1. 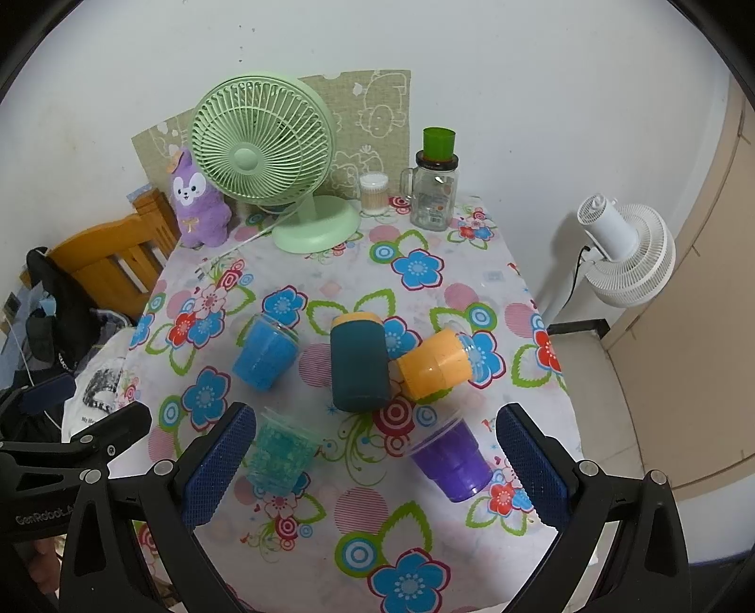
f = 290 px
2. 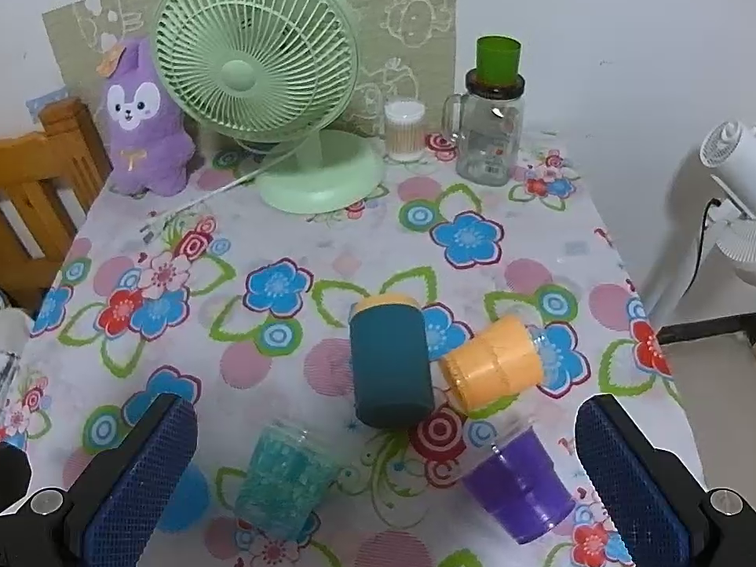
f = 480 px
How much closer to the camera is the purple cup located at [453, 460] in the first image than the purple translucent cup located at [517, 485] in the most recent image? 62 mm
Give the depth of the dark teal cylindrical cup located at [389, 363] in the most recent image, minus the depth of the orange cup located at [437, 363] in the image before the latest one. 83 mm
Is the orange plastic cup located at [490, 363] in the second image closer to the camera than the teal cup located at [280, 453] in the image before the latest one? no
